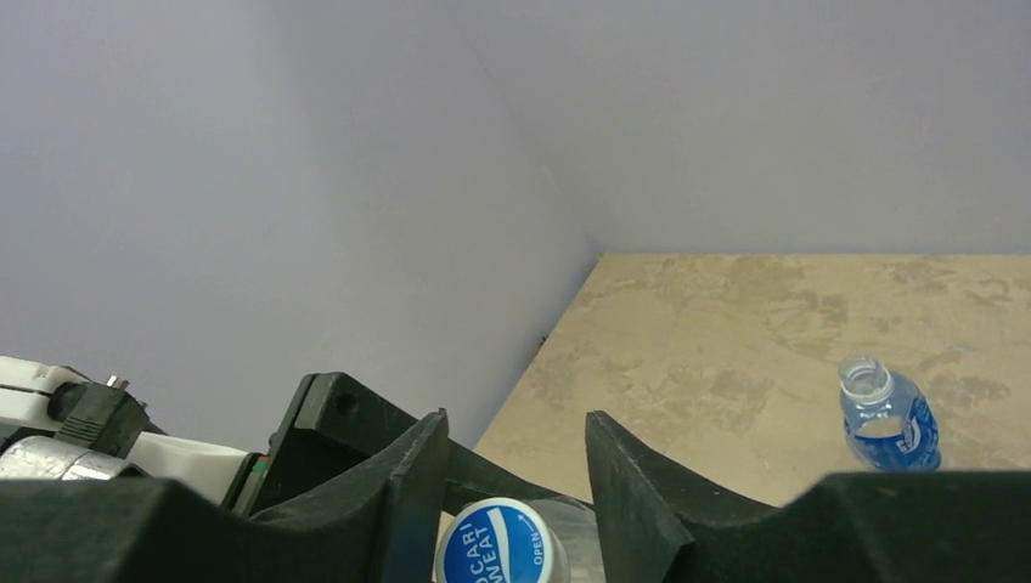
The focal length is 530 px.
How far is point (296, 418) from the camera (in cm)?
17.6
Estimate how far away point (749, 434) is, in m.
0.601
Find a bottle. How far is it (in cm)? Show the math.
Position in the image: (889, 419)
Endpoints: (844, 418), (929, 409)
Apparent size = √((929 - 844)² + (418 - 409)²) = 85 px
Actual size ≈ 6.0 cm
Depth = focal length · actual size / apparent size = 530 · 6.0 / 85 = 37.4 cm
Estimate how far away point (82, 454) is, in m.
0.122
